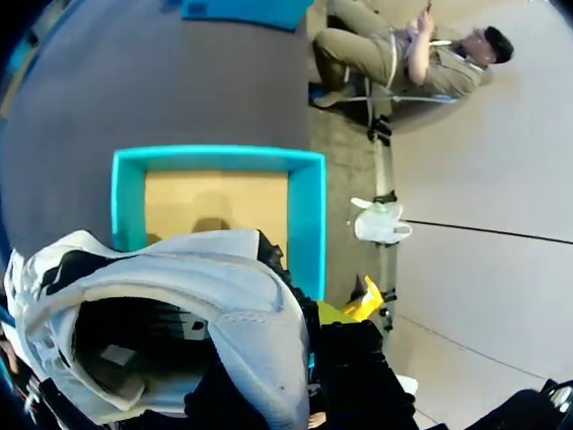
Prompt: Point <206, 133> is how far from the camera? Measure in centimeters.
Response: 37.4 cm.

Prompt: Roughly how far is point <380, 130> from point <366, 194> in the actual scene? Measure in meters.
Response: 0.523 m.

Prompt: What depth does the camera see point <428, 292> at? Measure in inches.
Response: 47.4 in.

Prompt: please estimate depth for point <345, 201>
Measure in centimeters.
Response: 143.4 cm.

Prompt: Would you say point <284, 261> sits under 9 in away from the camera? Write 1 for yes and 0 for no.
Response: 0

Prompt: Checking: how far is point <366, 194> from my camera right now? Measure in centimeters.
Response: 150.4 cm.

